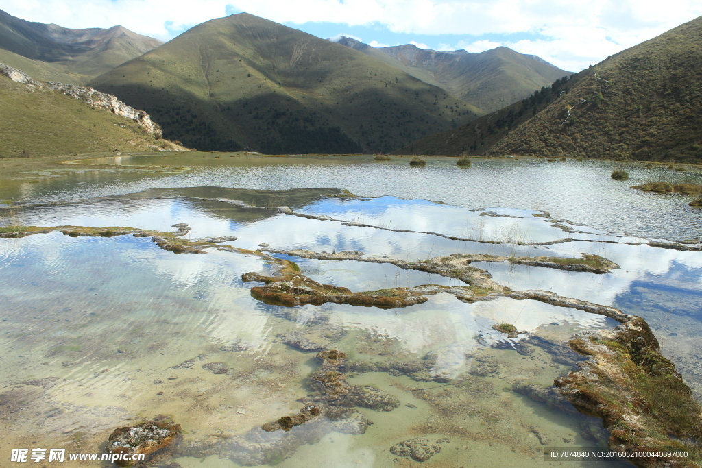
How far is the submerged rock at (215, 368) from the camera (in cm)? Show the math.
Endpoints: (203, 368), (227, 366)
Actual span ≈ 36.3 cm
Span in pixels = √((227 − 203)² + (368 − 366)²) = 24 px
Focal length ≈ 400 px
Depth = focal length × actual span / span in pixels = 400 × 36.3 / 24 = 605.0 cm
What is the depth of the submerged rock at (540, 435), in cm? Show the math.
Endpoints: (531, 425), (547, 444)
Actual span ≈ 27.4 cm
Span in pixels = √((547 − 531)² + (444 − 425)²) = 25 px
Depth = focal length × actual span / span in pixels = 400 × 27.4 / 25 = 438.4 cm
